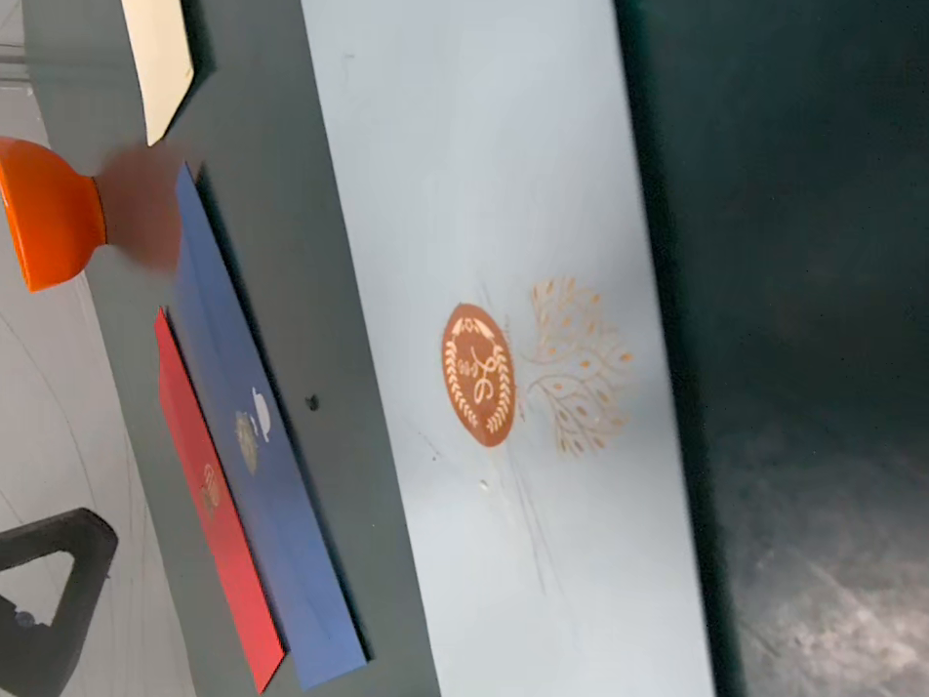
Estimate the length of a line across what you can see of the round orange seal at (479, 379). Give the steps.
Real span ≈ 3.0 cm
Edge pixels: (471, 305), (486, 445)
Apparent span = √((486 − 471)² + (445 − 305)²) = 141 px
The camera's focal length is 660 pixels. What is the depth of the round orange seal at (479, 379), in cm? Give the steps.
Distance = focal length × real span ÷ apparent span = 660 × 3.0 ÷ 141 = 14.0 cm
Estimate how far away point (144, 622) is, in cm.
73.5
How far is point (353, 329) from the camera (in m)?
0.200
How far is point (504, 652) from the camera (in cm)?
16.8
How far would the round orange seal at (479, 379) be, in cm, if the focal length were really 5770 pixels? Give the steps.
Distance = focal length × real span ÷ apparent span = 5770 × 3.0 ÷ 141 = 122.8 cm
